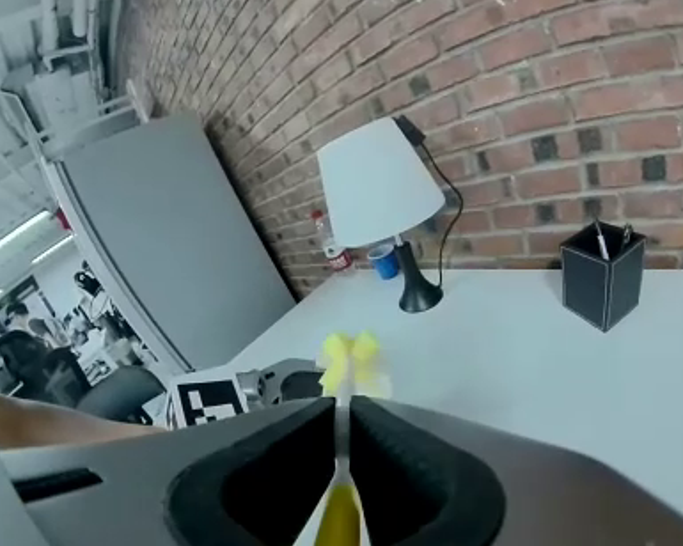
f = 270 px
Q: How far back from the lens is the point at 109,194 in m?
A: Roughly 0.664 m.
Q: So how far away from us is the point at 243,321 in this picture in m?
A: Maybe 0.984 m.
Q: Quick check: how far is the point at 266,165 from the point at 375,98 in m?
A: ~0.485 m
